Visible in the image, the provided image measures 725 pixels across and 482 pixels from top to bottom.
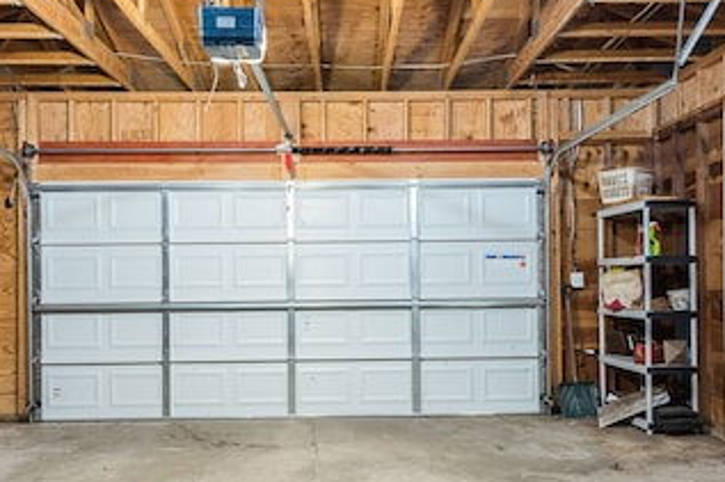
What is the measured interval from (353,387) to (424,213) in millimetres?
1894

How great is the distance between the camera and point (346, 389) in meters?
6.28

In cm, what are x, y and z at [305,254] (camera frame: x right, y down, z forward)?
(-58, 15, 634)

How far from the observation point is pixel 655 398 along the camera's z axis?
17.7 feet

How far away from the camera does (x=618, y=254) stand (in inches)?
250

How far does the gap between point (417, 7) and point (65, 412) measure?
5.32m

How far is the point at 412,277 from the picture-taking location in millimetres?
6349

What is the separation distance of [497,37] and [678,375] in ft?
12.6

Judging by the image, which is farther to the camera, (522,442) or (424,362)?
(424,362)

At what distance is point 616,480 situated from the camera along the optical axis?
409 cm

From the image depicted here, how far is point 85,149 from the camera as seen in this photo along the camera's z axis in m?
6.35

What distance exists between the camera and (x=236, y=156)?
21.0ft

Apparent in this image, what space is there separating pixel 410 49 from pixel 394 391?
3616 millimetres

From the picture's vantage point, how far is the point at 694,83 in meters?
5.73

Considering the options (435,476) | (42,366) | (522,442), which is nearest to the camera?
(435,476)

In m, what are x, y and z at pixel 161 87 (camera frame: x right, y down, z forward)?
(-2.35, -1.77, 7.40)

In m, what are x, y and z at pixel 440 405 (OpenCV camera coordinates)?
(0.78, 1.67, 6.26)

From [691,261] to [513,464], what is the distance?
97.1 inches

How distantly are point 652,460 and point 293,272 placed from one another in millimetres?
3559

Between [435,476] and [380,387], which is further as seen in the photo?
[380,387]

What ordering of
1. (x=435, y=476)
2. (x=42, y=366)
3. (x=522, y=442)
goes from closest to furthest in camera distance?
1. (x=435, y=476)
2. (x=522, y=442)
3. (x=42, y=366)

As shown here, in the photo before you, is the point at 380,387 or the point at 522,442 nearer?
the point at 522,442

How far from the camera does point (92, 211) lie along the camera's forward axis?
633 centimetres
